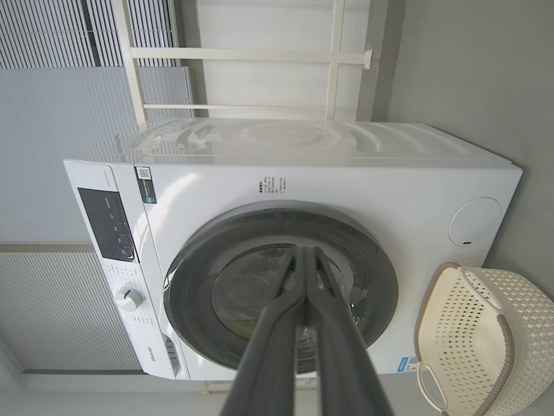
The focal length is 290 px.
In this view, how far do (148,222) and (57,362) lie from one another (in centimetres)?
215.5

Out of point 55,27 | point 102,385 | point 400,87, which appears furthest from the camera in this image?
point 102,385

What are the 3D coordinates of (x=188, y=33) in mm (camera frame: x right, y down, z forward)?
(-346, -682, 1108)

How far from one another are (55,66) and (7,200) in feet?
2.39

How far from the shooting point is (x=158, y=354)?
2.236 ft

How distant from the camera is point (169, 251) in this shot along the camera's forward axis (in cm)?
52.9

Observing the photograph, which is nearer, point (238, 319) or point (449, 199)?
point (449, 199)

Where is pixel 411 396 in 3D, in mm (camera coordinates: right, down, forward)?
(456, 644, 912)

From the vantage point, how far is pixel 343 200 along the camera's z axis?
47.4cm

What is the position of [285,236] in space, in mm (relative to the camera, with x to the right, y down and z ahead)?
(14, 49, 471)

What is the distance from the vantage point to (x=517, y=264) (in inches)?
18.73

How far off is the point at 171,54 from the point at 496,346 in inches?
51.35

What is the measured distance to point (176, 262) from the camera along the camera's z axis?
491 mm

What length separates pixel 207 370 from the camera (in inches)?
27.72

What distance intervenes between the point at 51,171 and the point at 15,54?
0.49 meters

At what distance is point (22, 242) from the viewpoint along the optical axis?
150.7 centimetres

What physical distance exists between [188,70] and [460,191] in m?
1.08

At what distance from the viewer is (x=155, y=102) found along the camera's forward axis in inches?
46.40

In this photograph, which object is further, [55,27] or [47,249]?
[47,249]

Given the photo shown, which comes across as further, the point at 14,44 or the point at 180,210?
the point at 14,44

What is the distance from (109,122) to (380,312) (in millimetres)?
1278

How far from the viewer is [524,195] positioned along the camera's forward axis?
1.509 ft

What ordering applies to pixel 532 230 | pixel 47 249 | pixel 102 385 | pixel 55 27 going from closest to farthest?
pixel 532 230, pixel 55 27, pixel 47 249, pixel 102 385
